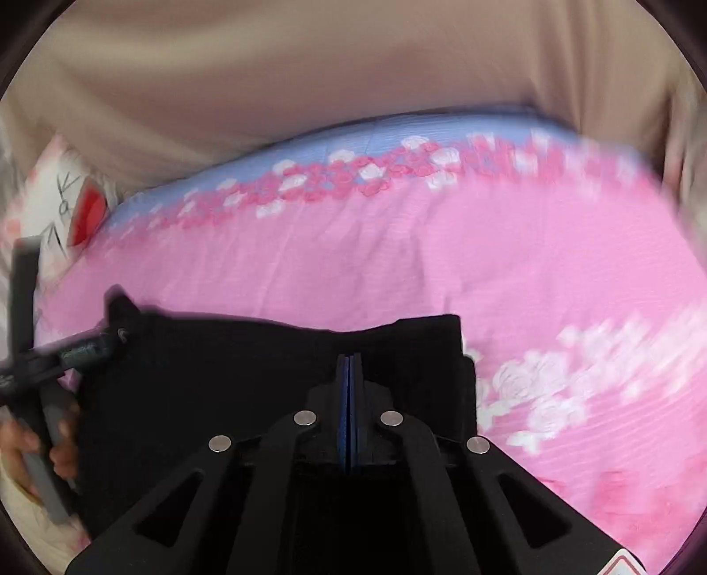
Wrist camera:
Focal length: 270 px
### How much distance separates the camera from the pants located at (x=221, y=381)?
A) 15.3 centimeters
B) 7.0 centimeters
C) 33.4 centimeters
A

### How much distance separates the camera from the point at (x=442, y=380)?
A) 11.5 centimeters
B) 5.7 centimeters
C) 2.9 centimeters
A

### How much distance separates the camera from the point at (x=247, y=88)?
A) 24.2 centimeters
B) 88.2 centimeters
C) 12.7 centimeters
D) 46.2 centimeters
A

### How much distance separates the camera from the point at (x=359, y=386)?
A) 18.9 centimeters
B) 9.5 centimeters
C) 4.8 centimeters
B

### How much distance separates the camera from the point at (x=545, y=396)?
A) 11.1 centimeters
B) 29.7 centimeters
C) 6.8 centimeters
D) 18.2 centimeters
A

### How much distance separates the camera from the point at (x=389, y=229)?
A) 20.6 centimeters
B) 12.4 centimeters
A

